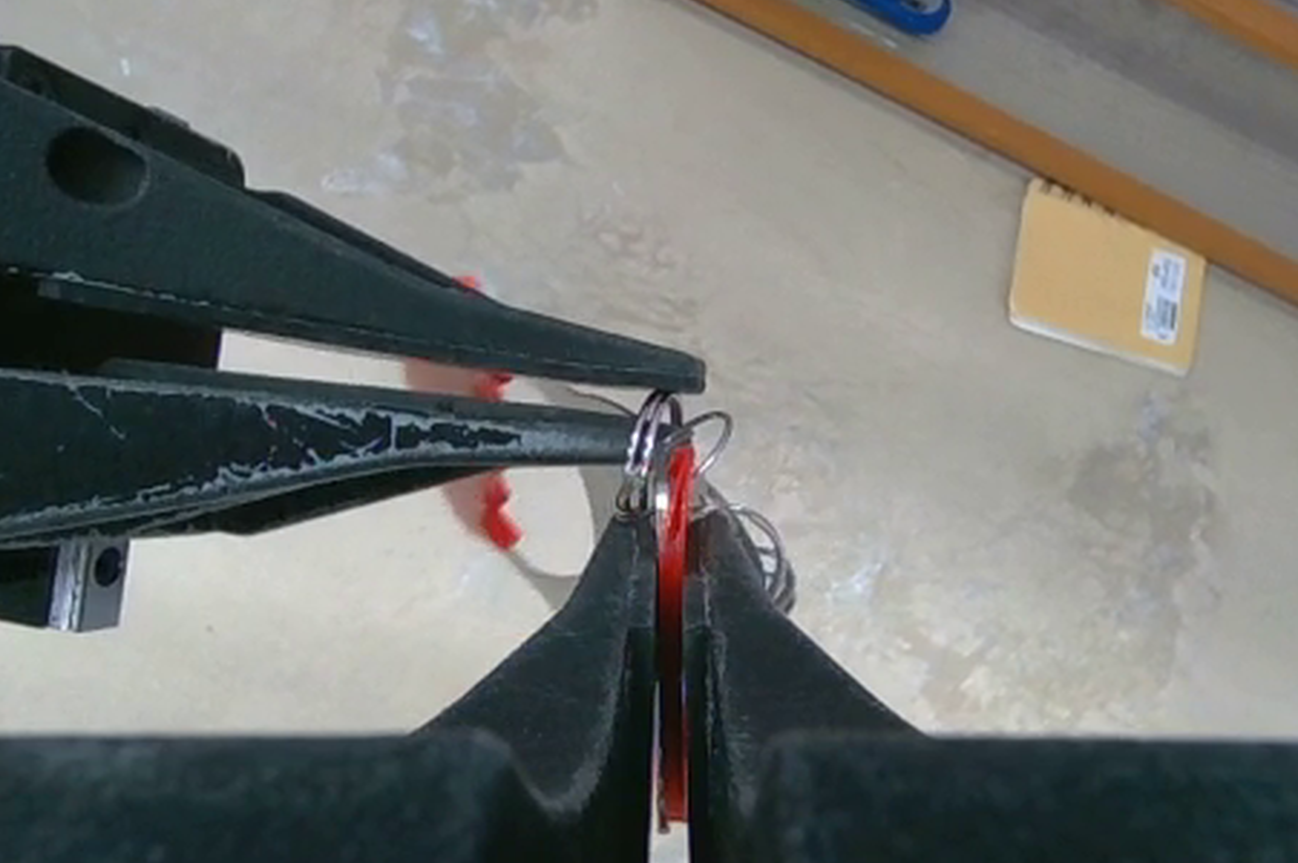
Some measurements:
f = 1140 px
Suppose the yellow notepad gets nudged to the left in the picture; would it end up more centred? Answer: yes
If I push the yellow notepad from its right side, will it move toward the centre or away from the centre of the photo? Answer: toward the centre
